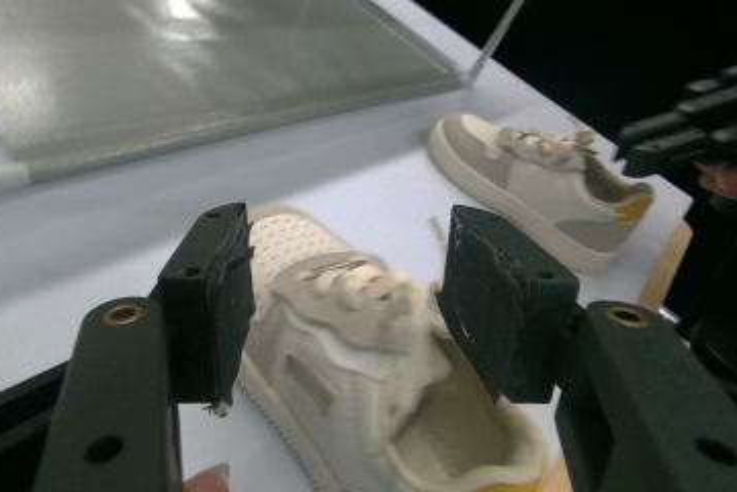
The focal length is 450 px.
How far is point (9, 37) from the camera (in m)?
0.272
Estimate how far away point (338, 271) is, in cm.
16.7
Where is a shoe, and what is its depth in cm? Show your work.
Position in the image: (533, 173)
Edge pixels: (465, 115), (626, 235)
Span in pixels = √((626 − 465)² + (235 − 115)²) = 201 px
True span ≈ 14.4 cm
Depth = focal length × true span / span in pixels = 450 × 14.4 / 201 = 32.2 cm
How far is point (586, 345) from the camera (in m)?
0.070
